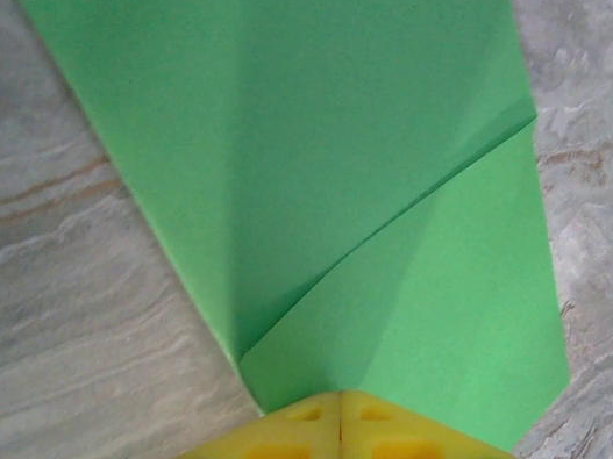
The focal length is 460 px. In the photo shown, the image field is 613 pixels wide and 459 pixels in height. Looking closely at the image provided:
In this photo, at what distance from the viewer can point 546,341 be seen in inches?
5.61

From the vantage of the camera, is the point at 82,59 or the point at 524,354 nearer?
the point at 82,59

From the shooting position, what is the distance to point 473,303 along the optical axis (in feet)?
0.39

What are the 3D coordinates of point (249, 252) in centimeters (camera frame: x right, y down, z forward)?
(-1.0, 0.4, 8.5)

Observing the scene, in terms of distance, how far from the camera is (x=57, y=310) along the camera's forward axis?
0.07m

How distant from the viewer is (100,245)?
2.84 inches

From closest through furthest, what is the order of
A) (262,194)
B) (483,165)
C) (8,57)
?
(8,57) < (262,194) < (483,165)

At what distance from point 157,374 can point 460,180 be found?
79 mm

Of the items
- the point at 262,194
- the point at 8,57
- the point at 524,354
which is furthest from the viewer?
the point at 524,354

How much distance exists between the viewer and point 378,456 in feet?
0.23

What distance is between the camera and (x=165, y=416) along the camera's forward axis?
0.08 m

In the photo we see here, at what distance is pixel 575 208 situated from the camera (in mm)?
139

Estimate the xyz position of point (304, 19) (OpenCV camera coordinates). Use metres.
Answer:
(0.000, -0.038, 0.083)

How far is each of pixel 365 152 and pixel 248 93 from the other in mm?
28

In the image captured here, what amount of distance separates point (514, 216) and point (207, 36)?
92mm

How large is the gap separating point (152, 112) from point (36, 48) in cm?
1.7

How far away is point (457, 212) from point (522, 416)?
0.08 m

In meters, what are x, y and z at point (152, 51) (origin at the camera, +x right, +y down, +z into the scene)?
(-0.023, -0.027, 0.071)

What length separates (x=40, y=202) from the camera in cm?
6.7

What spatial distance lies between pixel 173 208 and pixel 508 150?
8.7cm

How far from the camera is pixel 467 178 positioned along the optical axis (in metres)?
0.11

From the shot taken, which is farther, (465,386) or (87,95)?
(465,386)
